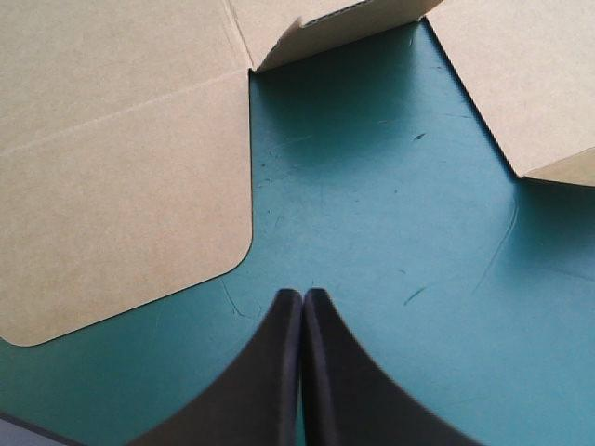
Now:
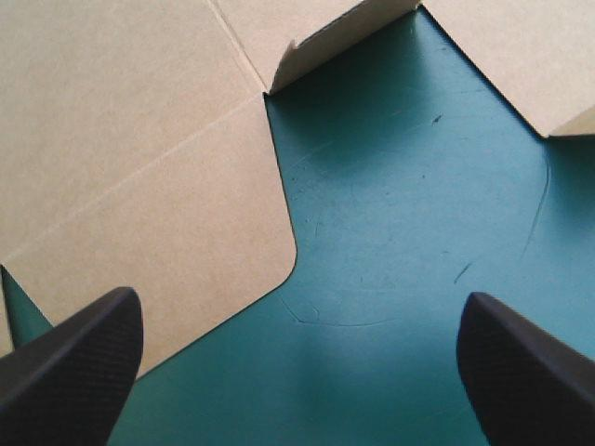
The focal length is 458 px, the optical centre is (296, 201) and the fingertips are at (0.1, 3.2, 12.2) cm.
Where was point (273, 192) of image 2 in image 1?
[239, 175]
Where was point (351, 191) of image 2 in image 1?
[321, 191]
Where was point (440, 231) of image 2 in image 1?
[400, 250]
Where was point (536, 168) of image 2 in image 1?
[505, 206]
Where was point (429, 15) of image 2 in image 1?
[431, 30]
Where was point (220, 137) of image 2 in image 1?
[194, 105]
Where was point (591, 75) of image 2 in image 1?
[573, 126]
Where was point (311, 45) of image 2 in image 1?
[317, 28]
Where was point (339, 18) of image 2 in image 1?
[352, 6]
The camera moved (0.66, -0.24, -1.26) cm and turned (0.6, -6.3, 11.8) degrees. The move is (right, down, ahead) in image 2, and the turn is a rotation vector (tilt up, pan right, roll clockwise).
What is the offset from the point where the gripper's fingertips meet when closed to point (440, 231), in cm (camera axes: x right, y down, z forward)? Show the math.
Match in image 1: (400, 250)
Lens distortion: small
Without the rotation = (400, 250) rotated by (-0.6, 6.3, -11.8) degrees = (463, 228)
Disparity in x = 463 - 440 = 23 px
Pixels from centre = 463 - 296 = 167 px
Depth = (focal length · move right - pixels from centre · move ahead) / disparity = (458 · 0.66 - 167 · (-1.26)) / 23 = (302.28 - (-210.42)) / 23 = 512.7 / 23 = 22.3 cm
Right of the camera = (x - centre x) · depth / focal length = (440 - 296) · 22.3 / 458 = 7.0 cm
Down from the camera = (y - centre y) · depth / focal length = (231 - 201) · 22.3 / 458 = 1.5 cm
From the fingertips = (right, down, depth) - fingertips = (7.0, 1.5, 22.3) - (0.1, 3.2, 12.2) = (6.9, -1.7, 10.1) cm
Would the fingertips close on that exact spot? no
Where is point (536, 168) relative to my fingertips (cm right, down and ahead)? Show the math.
Match in image 1: (505, 206)
Lens distortion: small
Without the rotation = (505, 206) rotated by (-0.6, 6.3, -11.8) degrees = (566, 160)
Disparity in x = 566 - 536 = 30 px
Pixels from centre = 566 - 296 = 270 px
Depth = (focal length · move right - pixels from centre · move ahead) / disparity = (458 · 0.66 - 270 · (-1.26)) / 30 = (302.28 - (-340.2)) / 30 = 642.48 / 30 = 21.4 cm
Right of the camera = (x - centre x) · depth / focal length = (536 - 296) · 21.4 / 458 = 11.2 cm
Down from the camera = (y - centre y) · depth / focal length = (168 - 201) · 21.4 / 458 = -1.5 cm
From the fingertips = (right, down, depth) - fingertips = (11.2, -1.5, 21.4) - (0.1, 3.2, 12.2) = (11.1, -4.7, 9.2) cm
Would the fingertips close on that exact spot? no
